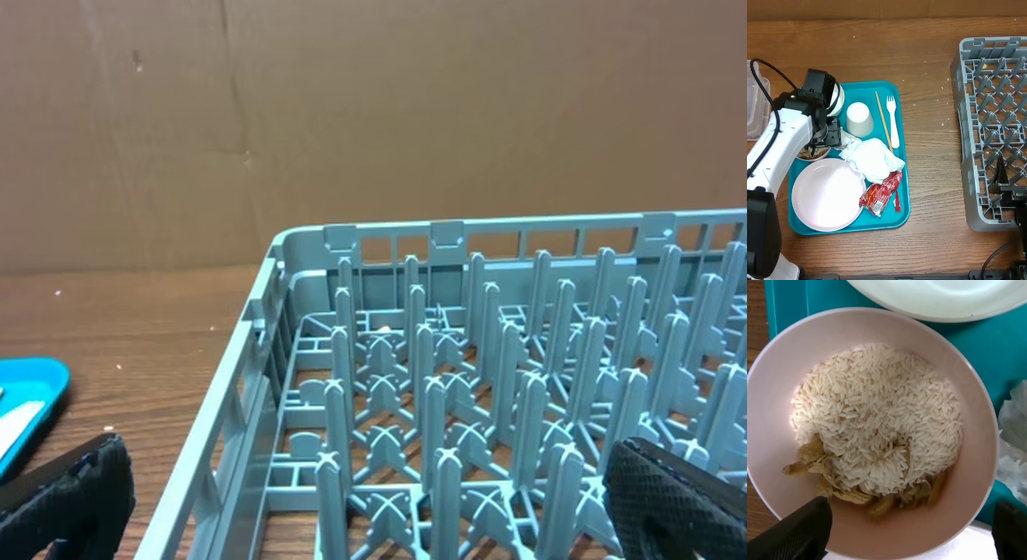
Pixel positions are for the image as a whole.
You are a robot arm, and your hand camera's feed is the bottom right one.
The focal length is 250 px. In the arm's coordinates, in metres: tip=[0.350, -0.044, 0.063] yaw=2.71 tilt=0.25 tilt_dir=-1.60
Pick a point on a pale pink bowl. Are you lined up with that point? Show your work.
Pale pink bowl: pixel (756, 428)
Where the gripper would land: (918, 466)
Gap right in the picture: about -0.078 m
Gap up in the picture: about 0.022 m
Picture right, in the arm's axes = (cos(yaw), sin(yaw)) = (cos(2.71), sin(2.71)) = (-0.908, 0.418)
Picture up, in the arm's axes = (-sin(yaw), cos(yaw)) = (-0.418, -0.908)
Move = gap right * picture right + gap up * picture up = -0.078 * (-0.908, 0.418) + 0.022 * (-0.418, -0.908) = (0.062, -0.053) m
Target = tip + move = (0.350, -0.044) + (0.062, -0.053) = (0.412, -0.097) m
Distance to move = sqrt(0.062^2 + (-0.053)^2) = 0.082 m
Lined up (within 0.02 m)? 0.082 >= 0.02, so no
